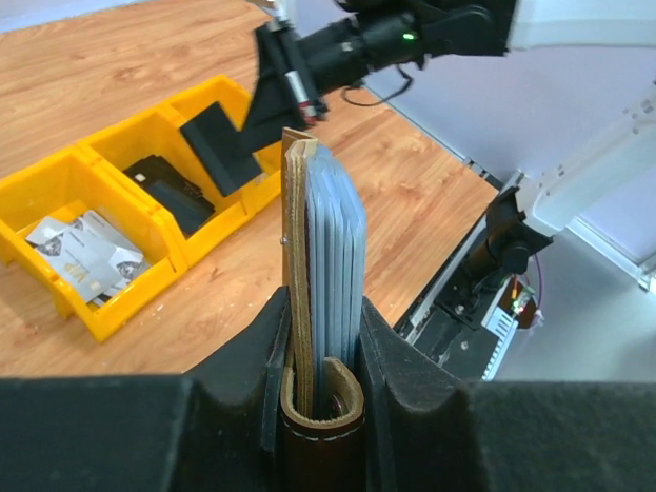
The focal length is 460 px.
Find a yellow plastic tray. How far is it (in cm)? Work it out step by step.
Location: (76, 181)
Edges: (97, 132), (182, 273)
Apparent span = √((182 - 97)² + (273 - 132)²) = 165 px
True span ≈ 18.9 cm
Distance from the camera = focal length × true span / apparent span = 460 × 18.9 / 165 = 52.7 cm
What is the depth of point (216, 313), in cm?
51.9
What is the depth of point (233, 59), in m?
0.803
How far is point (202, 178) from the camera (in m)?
0.590
